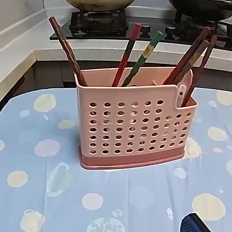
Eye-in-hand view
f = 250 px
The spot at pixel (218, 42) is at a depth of 87 cm.
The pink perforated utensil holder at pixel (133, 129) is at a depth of 36 cm.
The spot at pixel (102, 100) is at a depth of 33 cm.
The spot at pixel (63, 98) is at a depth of 55 cm.
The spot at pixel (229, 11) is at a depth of 82 cm.
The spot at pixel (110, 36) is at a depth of 84 cm.
